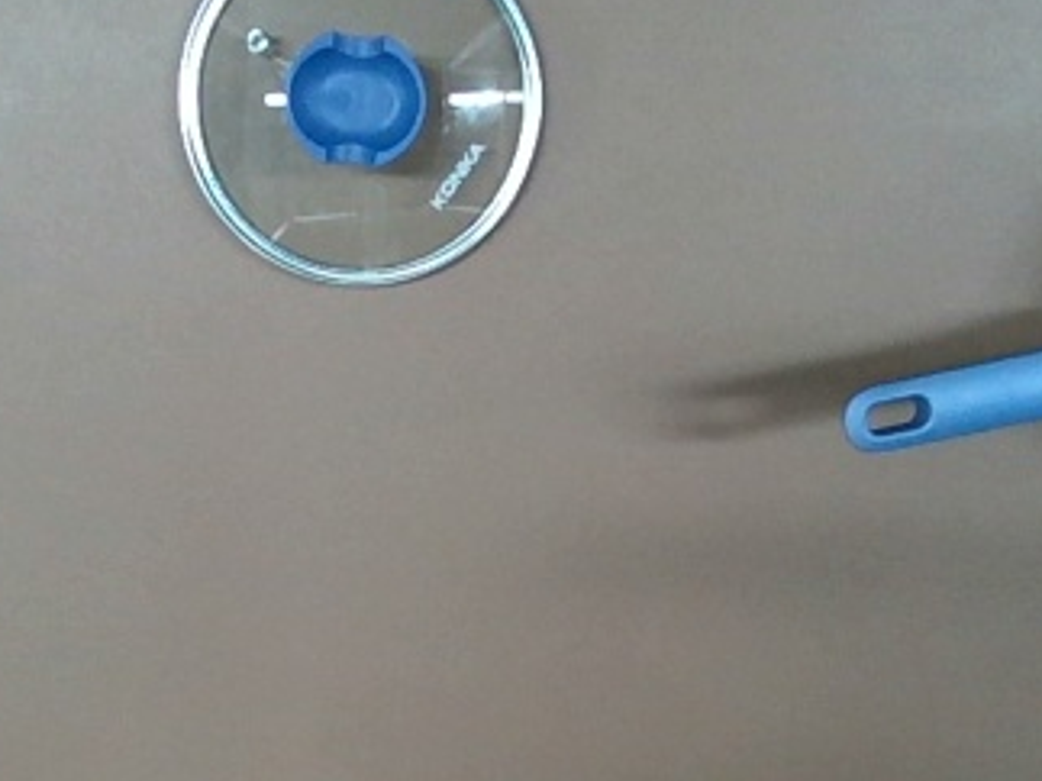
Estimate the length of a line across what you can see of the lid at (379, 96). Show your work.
Actual span: about 17.3 cm
Edge pixels: (179, 96), (540, 96)
Span in the image = 540 - 179 = 361 px
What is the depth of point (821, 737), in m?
0.670
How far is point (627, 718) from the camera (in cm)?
66.9
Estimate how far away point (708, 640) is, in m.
0.659
